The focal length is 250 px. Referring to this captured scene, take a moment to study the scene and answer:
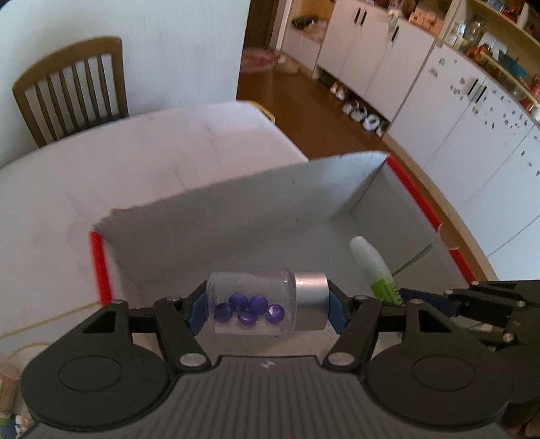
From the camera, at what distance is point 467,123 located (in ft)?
3.572

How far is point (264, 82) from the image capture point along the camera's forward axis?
1.929 metres

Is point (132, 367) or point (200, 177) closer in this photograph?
point (132, 367)

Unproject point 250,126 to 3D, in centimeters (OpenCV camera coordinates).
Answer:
(-2.9, -15.6, 37.7)

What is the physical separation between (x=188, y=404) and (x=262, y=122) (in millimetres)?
403

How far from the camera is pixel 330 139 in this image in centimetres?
163.4

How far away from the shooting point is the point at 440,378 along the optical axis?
0.043 meters

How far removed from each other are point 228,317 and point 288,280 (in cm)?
3.8

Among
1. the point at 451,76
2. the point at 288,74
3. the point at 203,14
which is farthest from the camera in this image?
the point at 288,74

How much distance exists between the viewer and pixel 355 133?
1745mm

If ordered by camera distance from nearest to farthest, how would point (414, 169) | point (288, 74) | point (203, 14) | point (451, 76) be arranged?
point (203, 14)
point (451, 76)
point (414, 169)
point (288, 74)

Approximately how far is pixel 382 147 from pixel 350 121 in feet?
1.100

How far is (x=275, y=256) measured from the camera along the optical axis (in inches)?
10.24

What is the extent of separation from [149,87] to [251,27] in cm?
189.8

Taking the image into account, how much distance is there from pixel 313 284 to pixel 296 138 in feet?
5.114

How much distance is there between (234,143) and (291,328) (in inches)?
11.27

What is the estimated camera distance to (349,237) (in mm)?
291

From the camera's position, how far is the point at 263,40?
2.222 meters

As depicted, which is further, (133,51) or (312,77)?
(312,77)

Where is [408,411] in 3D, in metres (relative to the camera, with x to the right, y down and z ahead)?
(0.029, 0.039, 0.036)

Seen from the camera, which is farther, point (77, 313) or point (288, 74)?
point (288, 74)

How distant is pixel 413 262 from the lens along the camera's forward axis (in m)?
0.226

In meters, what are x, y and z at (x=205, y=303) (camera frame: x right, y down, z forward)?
(-0.032, 0.039, 0.120)
